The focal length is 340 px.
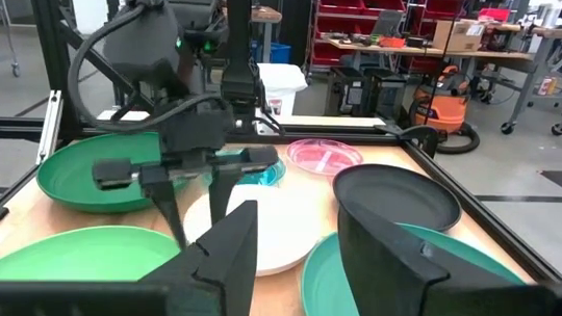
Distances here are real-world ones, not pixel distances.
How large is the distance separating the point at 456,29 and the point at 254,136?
2.92 metres

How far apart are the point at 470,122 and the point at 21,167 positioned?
411.5 cm

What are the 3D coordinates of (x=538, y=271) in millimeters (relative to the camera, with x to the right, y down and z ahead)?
(318, 141, 429)

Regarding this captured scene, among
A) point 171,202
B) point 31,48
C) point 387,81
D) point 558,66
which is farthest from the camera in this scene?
point 31,48

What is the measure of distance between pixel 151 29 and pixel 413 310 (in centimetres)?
27.4

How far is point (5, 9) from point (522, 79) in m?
6.14

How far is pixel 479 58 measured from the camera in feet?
10.56

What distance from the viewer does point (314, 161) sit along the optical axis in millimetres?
669

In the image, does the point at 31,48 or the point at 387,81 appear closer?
the point at 387,81

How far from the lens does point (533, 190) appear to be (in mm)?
2434

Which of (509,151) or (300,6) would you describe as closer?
(509,151)

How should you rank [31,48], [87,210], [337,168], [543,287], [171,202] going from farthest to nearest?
[31,48], [337,168], [87,210], [171,202], [543,287]

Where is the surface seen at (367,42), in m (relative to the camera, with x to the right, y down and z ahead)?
(0.809, -1.088, 3.170)

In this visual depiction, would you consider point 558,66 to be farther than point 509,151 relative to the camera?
Yes

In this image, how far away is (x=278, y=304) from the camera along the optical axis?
360 mm

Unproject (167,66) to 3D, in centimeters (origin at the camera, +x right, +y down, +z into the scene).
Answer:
(-9.2, -7.4, 26.3)

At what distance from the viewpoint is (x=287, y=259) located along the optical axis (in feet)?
1.36

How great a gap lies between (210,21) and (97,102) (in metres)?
3.27

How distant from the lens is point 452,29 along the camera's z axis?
2.93 m

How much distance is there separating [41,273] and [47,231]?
0.09 m

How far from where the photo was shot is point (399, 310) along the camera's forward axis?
0.225ft

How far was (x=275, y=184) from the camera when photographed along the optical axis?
1.916 ft

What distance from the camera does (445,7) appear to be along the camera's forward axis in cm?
377.1
